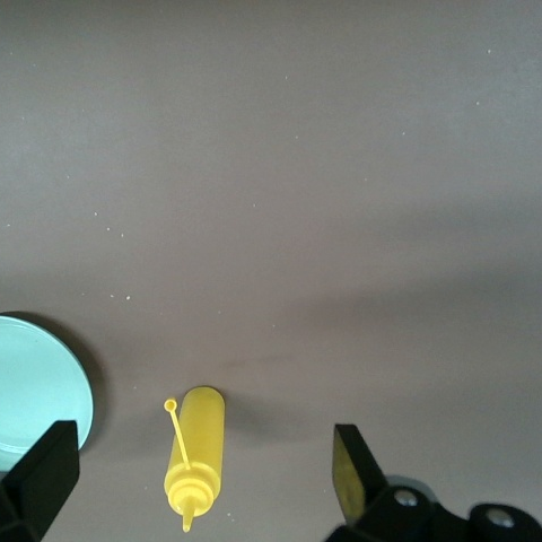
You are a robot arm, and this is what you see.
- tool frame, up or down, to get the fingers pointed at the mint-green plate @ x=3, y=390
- Down.
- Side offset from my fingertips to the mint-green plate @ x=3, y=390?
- Left: 26.0 cm.
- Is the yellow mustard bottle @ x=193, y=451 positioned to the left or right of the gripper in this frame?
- Left.
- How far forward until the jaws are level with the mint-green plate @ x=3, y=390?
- Around 33.3 cm.
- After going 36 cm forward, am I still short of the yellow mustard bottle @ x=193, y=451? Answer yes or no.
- No.
